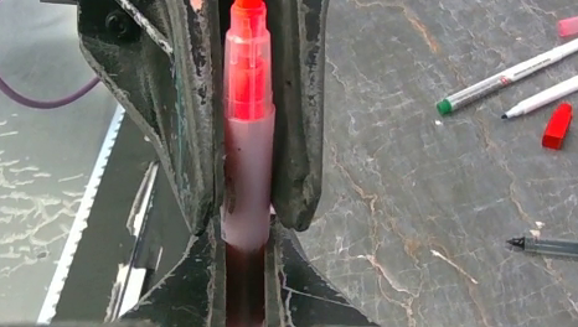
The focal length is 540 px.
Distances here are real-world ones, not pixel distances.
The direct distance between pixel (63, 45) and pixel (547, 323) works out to 57cm.
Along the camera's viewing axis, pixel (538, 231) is 34cm out.
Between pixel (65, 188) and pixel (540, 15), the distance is 43cm.
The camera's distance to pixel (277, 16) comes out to 11cm.
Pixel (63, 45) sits 62cm from the camera.
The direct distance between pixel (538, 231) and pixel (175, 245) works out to 25cm.
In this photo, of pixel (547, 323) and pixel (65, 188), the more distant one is pixel (65, 188).
